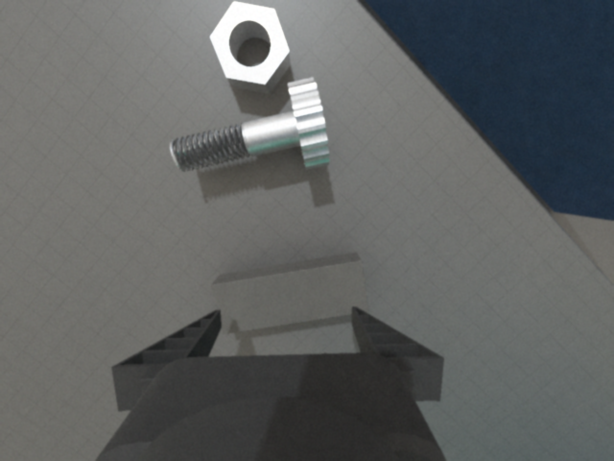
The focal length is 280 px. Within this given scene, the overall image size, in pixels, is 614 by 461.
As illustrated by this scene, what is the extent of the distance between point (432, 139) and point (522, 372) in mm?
196

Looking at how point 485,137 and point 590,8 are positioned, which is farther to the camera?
point 485,137

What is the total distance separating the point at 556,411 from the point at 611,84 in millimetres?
531

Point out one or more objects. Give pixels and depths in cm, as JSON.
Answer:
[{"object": "nut", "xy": [243, 30], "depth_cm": 16.5}, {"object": "bolt", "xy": [262, 134], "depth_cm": 15.5}]

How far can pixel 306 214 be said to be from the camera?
0.648 ft

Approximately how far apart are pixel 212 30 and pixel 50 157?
0.14 meters

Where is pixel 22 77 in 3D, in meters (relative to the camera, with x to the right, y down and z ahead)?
(-0.182, -0.098, 0.180)

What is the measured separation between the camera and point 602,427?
233 mm

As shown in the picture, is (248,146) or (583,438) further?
(583,438)

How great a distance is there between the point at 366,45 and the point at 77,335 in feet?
0.96

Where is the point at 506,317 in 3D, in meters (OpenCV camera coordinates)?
(0.151, 0.066, 0.213)

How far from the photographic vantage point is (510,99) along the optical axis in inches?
25.27

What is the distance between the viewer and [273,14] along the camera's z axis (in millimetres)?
155

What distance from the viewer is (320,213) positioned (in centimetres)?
19.8

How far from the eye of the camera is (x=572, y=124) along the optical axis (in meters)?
0.57

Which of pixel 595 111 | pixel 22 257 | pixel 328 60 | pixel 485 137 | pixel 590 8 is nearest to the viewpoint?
pixel 328 60

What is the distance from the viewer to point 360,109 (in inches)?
7.26

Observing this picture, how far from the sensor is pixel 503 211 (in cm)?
19.8
